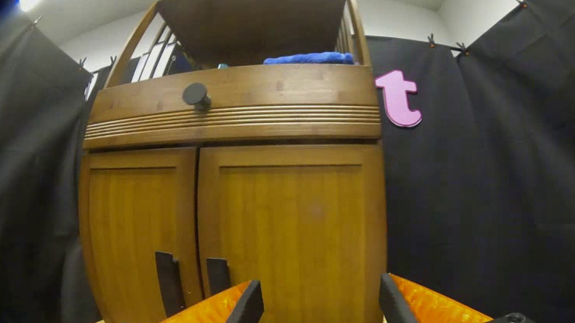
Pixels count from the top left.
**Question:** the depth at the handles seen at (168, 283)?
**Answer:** 11.5 inches

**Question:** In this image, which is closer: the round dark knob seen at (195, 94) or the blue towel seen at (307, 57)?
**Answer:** the round dark knob

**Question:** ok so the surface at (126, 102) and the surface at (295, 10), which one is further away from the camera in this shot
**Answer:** the surface at (295, 10)

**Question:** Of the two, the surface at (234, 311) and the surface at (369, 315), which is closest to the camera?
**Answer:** the surface at (234, 311)

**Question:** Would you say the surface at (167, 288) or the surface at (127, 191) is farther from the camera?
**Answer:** the surface at (127, 191)

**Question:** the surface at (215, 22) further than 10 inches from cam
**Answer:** yes

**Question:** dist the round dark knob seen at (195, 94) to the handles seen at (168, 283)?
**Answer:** 12.5 inches

